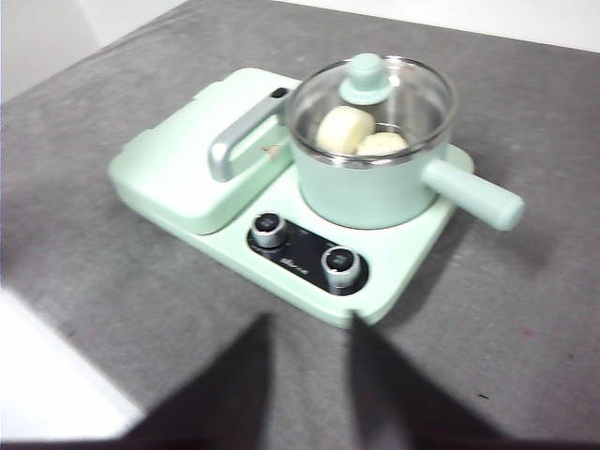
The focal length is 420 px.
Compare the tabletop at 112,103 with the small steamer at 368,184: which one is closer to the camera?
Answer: The small steamer.
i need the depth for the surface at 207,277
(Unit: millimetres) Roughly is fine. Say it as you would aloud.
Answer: Four hundred sixty-seven millimetres.
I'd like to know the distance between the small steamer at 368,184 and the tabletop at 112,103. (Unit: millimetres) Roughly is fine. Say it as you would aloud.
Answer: Five hundred sixty-nine millimetres.
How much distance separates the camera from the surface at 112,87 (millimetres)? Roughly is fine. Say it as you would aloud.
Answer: Seven hundred seventy-eight millimetres.
